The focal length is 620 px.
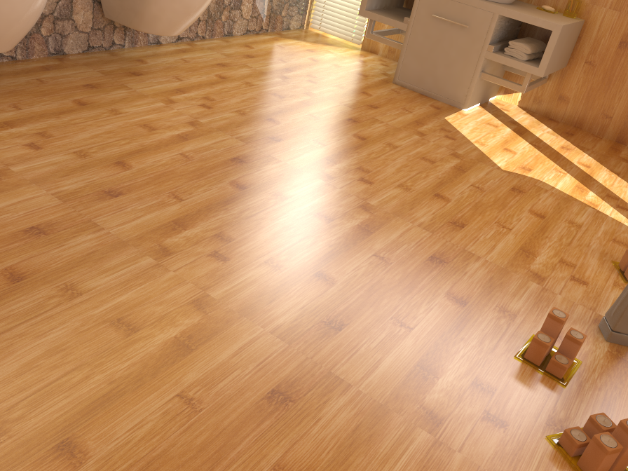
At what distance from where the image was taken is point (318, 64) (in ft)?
12.1

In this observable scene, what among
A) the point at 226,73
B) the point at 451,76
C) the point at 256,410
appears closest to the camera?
the point at 256,410

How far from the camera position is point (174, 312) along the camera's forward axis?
1.50m

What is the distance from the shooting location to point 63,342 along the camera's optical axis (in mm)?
1343

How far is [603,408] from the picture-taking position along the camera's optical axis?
1511 millimetres

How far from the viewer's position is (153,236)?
5.78 ft

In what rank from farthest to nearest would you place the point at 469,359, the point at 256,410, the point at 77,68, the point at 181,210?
1. the point at 77,68
2. the point at 181,210
3. the point at 469,359
4. the point at 256,410

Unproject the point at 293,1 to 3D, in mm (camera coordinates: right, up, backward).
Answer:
(-139, 1566, -4150)

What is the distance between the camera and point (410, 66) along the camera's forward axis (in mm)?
3567

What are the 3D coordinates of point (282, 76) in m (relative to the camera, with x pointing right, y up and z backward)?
(-0.17, 0.86, -3.34)

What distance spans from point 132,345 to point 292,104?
1.85m

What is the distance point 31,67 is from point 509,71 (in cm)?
265

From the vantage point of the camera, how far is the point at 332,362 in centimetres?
146

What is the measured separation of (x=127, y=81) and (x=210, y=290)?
156 cm

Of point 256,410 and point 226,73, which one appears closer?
point 256,410

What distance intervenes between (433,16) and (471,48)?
0.27 metres

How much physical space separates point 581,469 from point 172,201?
1.34 meters

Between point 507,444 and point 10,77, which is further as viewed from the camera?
point 10,77

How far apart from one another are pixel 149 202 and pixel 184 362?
0.70m

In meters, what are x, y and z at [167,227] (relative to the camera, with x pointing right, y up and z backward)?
(-0.43, 0.02, -1.82)

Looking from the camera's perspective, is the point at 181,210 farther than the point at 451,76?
No

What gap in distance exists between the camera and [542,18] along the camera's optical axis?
312 cm

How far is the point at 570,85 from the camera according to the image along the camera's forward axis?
358 cm
